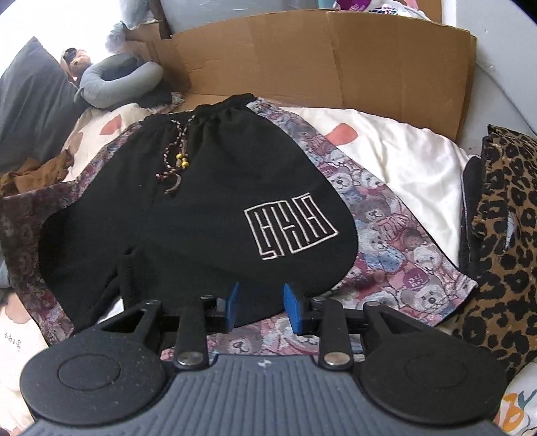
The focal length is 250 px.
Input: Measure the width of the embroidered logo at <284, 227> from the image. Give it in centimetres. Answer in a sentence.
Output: The real width of the embroidered logo at <284, 227> is roughly 8cm.
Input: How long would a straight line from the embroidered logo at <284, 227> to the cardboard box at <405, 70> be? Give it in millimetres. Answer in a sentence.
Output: The vector from the embroidered logo at <284, 227> to the cardboard box at <405, 70> has a length of 314mm.
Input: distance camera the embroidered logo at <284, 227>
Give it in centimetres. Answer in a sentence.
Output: The distance between the lens and the embroidered logo at <284, 227> is 26cm.
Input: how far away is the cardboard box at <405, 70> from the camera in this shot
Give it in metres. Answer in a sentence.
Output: The distance from the camera to the cardboard box at <405, 70> is 0.28m.
